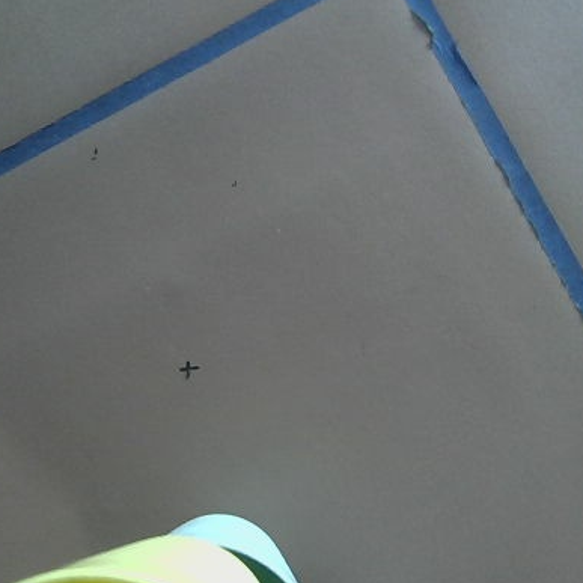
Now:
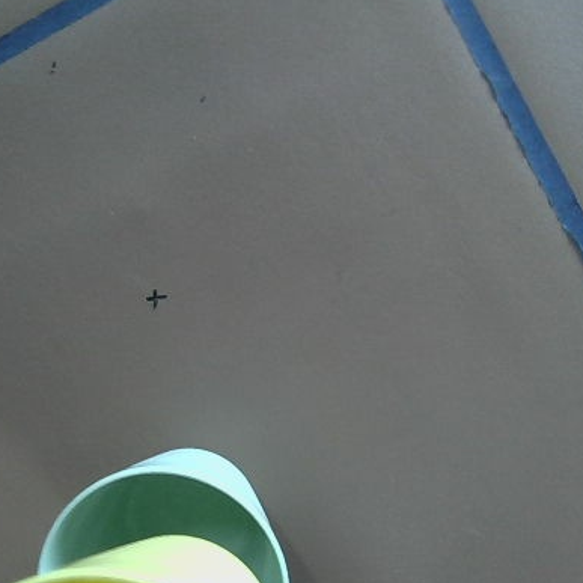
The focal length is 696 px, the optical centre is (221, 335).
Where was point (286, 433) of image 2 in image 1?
[313, 500]
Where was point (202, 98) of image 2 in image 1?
[234, 183]
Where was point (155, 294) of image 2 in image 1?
[188, 365]
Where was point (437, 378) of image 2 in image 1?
[458, 449]
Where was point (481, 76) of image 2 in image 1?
[495, 164]
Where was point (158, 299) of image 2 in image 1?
[191, 370]
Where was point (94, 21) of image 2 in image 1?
[134, 112]
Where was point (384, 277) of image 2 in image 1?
[406, 352]
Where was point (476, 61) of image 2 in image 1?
[491, 150]
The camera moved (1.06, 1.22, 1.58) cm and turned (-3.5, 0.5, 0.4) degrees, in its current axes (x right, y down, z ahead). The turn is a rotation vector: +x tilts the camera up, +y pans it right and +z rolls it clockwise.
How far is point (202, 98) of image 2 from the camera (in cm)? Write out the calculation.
In image 1: (234, 183)
Lens distortion: small
With the camera's turn undone = (234, 183) rotated by (3.5, -0.5, -0.4) degrees = (227, 138)
Shift in y = 138 - 98 = 40 px
Pixels from centre = 138 - 335 = -197 px
Depth = (focal length · move down - pixels from centre · move ahead) / shift = (696 · 1.22 - (-197) · 1.58) / 40 = (849.12 - (-311.26)) / 40 = 1160.38 / 40 = 29.0 cm
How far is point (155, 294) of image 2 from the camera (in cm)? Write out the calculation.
In image 1: (188, 365)
Lens distortion: small
With the camera's turn undone = (188, 365) rotated by (3.5, -0.5, -0.4) degrees = (182, 323)
Shift in y = 323 - 294 = 29 px
Pixels from centre = 323 - 335 = -12 px
Depth = (focal length · move down - pixels from centre · move ahead) / shift = (696 · 1.22 - (-12) · 1.58) / 29 = (849.12 - (-18.96)) / 29 = 868.08 / 29 = 29.9 cm
